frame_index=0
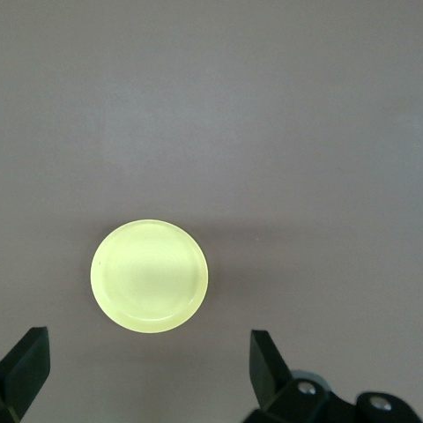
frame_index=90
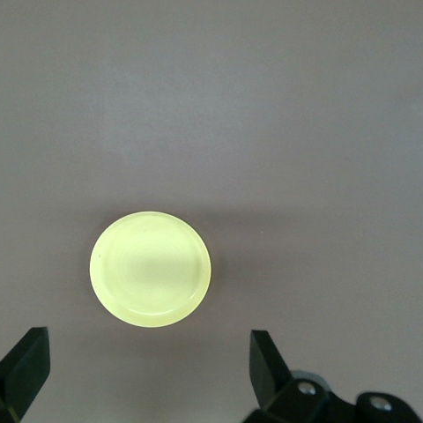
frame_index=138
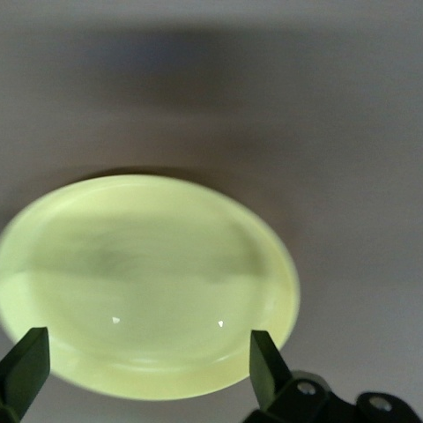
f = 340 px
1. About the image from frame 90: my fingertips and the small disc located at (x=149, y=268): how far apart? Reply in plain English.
Straight-line range from the fingertips to the small disc located at (x=149, y=268): 14.7 in.
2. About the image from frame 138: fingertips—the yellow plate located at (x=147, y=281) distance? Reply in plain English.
Straight-line range from the fingertips to the yellow plate located at (x=147, y=281): 2.4 in.
